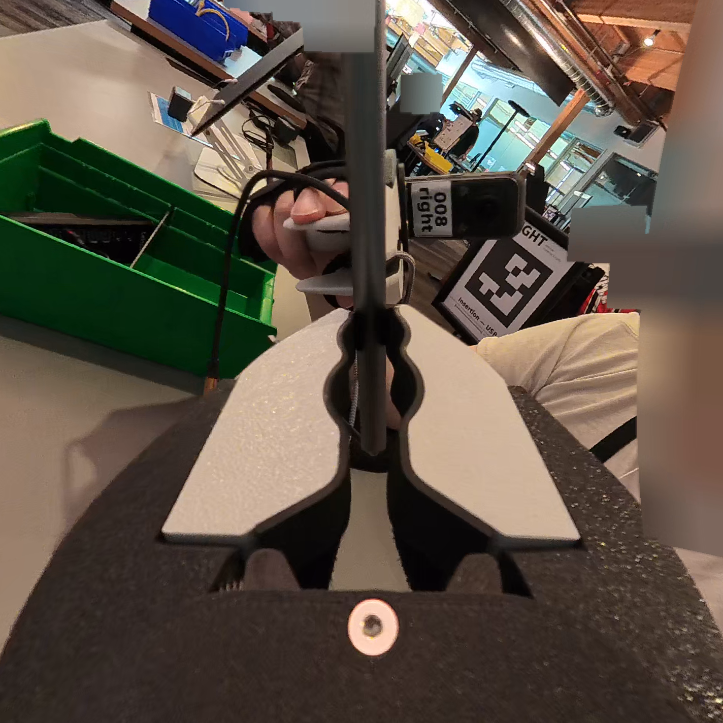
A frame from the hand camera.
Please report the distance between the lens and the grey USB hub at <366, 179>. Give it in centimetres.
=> 10.7 cm.
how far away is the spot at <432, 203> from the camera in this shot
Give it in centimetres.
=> 28.8 cm.
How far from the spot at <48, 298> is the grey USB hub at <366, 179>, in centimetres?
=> 36.8 cm.
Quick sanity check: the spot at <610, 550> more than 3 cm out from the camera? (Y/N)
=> Y.
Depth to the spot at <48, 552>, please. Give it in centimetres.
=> 27.4 cm.
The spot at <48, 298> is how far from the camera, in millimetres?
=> 359 mm.
